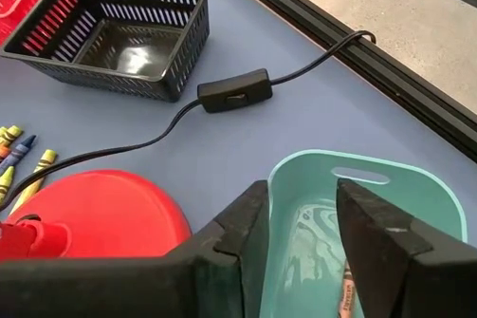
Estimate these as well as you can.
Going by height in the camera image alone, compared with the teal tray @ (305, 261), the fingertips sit higher.
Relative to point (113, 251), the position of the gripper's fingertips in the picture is higher.
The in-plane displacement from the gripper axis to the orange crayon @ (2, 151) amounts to 0.248 metres to the left and 0.041 metres down.
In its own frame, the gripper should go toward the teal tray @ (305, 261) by 0.010 metres to the right and 0.088 metres down.
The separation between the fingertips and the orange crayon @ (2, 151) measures 0.294 metres.
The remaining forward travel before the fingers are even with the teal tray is 0.071 metres.
